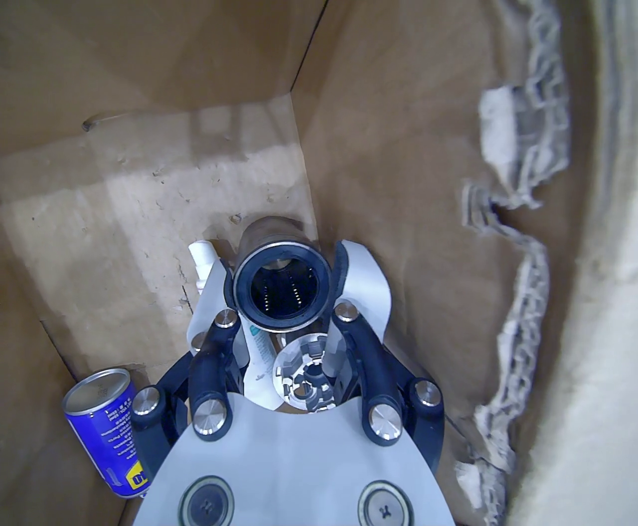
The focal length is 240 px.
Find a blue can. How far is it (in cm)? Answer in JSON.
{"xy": [107, 428], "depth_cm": 15.8}
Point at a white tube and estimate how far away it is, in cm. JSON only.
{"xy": [204, 257], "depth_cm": 16.5}
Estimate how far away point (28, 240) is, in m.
0.156
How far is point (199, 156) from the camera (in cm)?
16.3
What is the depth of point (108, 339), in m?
0.183
